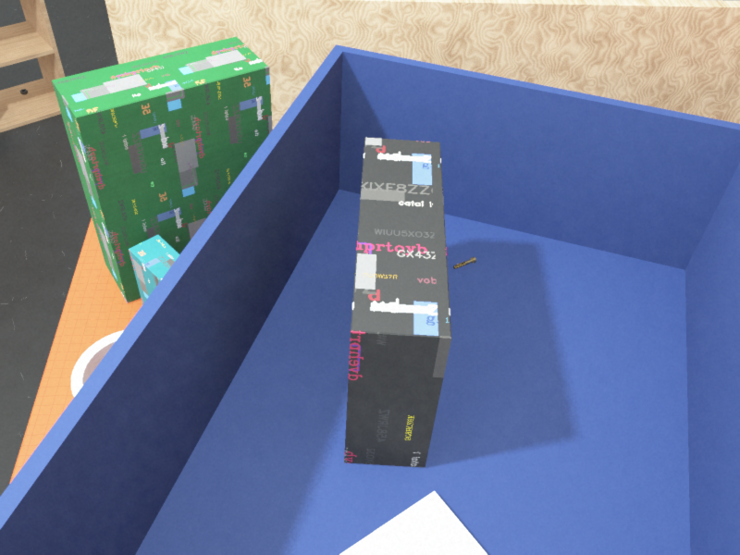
[request] Please compute the straight-line distance between the spot at pixel x=382, y=307 and the box near x=163, y=142.
[reply] 24.9 cm
[request] Give me the direct distance from the spot at pixel x=572, y=228 to the spot at pixel x=284, y=98.
[reply] 44.2 cm
[request] Need depth of the box near x=163, y=142 from the camera.
[reply] 58.0 cm
[request] Compute the norm of the vector from the spot at pixel x=493, y=483 to the spot at pixel x=0, y=484.
[reply] 116.7 cm
[request] In this picture, how far from the camera is the spot at pixel x=497, y=125?
[reply] 68.8 cm
[request] What's the depth of the spot at pixel x=0, y=484 in this frame?
[reply] 136.3 cm
[request] Of the spot at pixel x=382, y=307 and the spot at pixel x=493, y=483, which one is farther from the camera?
[reply] the spot at pixel x=493, y=483
